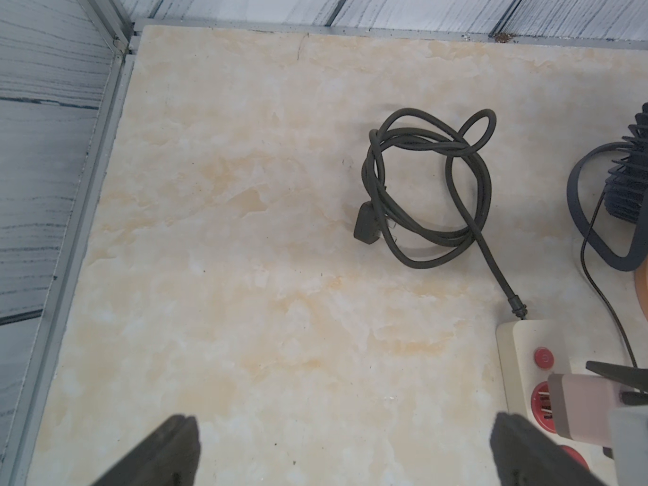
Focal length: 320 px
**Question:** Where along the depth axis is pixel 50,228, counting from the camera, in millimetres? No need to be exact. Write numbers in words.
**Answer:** three hundred thirty-nine millimetres

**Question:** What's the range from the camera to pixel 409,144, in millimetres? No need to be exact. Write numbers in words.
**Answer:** three hundred fifteen millimetres

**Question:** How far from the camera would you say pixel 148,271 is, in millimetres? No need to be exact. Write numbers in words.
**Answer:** three hundred seven millimetres

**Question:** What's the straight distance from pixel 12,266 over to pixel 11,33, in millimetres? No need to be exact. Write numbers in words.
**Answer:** one hundred ninety-nine millimetres

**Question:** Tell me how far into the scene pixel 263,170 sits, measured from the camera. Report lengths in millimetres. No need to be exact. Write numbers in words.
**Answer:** three hundred forty millimetres

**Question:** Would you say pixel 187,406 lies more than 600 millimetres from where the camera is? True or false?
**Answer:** false

